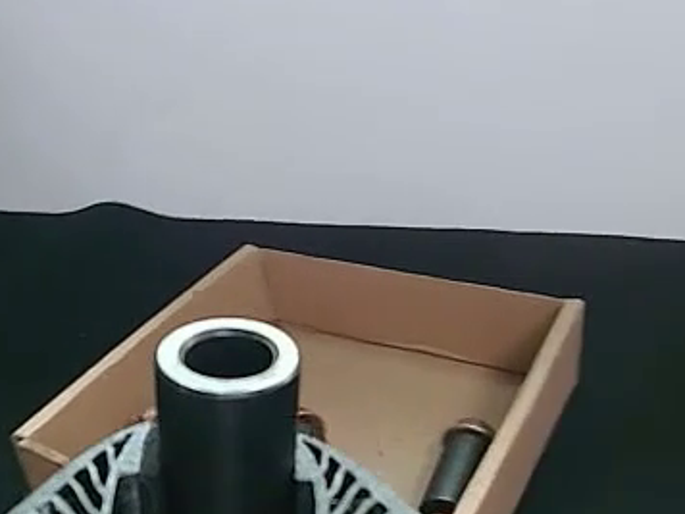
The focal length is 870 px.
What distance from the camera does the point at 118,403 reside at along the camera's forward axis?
1.073ft

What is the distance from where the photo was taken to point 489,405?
348 millimetres

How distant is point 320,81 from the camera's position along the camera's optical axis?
46.8cm

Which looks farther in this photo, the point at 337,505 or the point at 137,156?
the point at 137,156

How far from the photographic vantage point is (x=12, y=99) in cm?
52.3

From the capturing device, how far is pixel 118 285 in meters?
0.46

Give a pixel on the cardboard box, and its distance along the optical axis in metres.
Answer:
[528, 385], 0.306 metres

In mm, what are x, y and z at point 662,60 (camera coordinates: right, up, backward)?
(144, 88, -423)

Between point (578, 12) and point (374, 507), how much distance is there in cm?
35.8

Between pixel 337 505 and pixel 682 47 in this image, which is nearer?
pixel 337 505

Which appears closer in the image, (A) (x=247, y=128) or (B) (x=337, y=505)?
(B) (x=337, y=505)

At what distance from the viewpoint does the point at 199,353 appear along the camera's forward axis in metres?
0.13

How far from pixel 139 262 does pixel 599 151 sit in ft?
0.81

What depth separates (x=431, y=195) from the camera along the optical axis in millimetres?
480

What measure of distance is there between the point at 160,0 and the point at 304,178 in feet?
0.40

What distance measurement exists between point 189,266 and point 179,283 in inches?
0.76

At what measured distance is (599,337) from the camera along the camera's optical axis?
0.40 m

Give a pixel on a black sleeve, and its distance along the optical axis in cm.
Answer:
[226, 439], 11.3 cm

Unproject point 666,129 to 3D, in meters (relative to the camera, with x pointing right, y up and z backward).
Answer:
(0.151, 0.059, -0.435)
